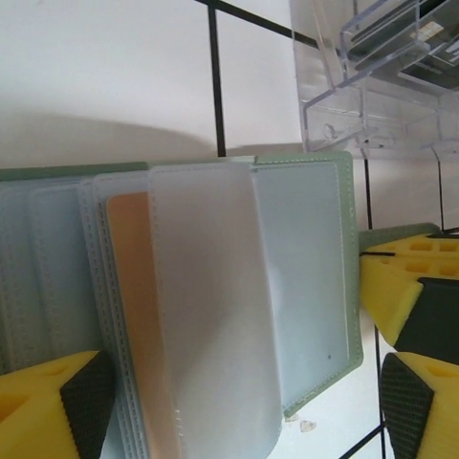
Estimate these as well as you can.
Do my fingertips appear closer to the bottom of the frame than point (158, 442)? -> no
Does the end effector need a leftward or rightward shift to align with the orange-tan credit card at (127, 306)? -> left
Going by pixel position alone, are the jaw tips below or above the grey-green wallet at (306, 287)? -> below
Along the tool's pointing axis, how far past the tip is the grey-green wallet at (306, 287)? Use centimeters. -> 6.1 cm
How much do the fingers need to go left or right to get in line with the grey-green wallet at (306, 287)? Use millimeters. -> right: 25 mm
